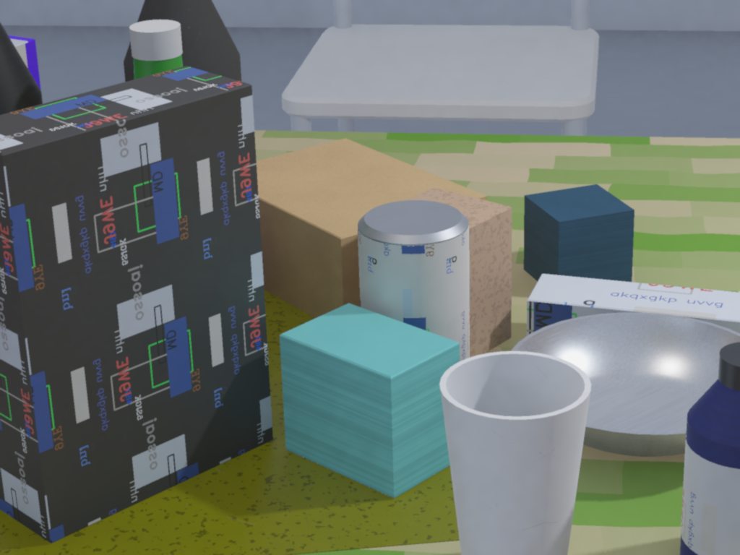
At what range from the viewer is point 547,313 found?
1055 millimetres

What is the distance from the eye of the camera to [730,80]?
12.728ft

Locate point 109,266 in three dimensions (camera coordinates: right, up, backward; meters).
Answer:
(-0.136, 0.006, -0.846)

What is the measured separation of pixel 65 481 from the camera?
86.4 cm

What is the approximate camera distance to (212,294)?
90.2 centimetres

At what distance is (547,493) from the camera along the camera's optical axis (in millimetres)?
778

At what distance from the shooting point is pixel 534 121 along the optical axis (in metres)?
2.23

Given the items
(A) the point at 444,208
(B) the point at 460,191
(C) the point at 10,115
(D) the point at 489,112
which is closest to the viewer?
(C) the point at 10,115

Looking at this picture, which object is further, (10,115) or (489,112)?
(489,112)

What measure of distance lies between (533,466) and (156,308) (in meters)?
0.23

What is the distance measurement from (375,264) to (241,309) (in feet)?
0.28

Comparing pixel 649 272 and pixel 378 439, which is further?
pixel 649 272

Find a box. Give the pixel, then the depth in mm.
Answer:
(128, 296), 861 mm

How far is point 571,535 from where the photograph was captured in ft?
2.83

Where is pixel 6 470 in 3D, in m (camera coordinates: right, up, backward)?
(-0.198, -0.105, -0.882)

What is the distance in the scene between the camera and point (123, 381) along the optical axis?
874 millimetres

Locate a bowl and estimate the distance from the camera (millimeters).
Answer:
(637, 374), 1017 millimeters

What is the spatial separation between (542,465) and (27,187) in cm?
28.5

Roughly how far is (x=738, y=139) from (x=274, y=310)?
528 mm
